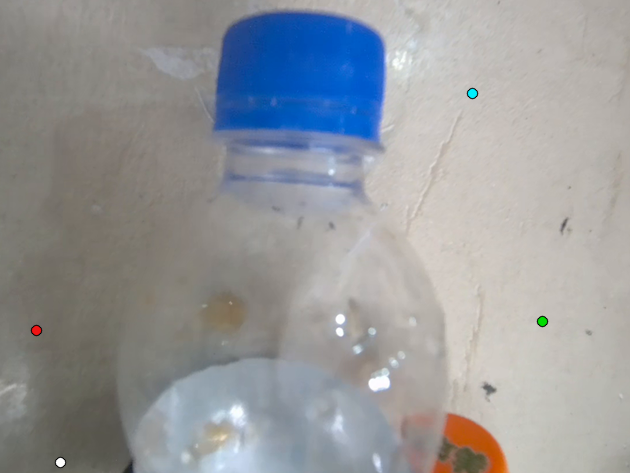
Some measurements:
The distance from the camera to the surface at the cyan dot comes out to 135 millimetres.
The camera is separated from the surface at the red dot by 87 millimetres.
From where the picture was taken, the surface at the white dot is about 93 millimetres away.
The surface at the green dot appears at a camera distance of 166 millimetres.
